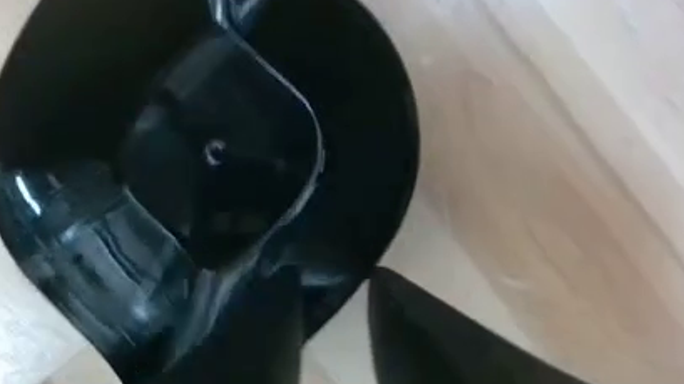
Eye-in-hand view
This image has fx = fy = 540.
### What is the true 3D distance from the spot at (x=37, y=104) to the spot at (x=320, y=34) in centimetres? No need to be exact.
7

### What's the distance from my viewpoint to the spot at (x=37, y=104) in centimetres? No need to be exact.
13

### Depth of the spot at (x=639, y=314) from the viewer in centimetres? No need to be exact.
13

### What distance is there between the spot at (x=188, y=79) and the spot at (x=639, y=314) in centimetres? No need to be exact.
12

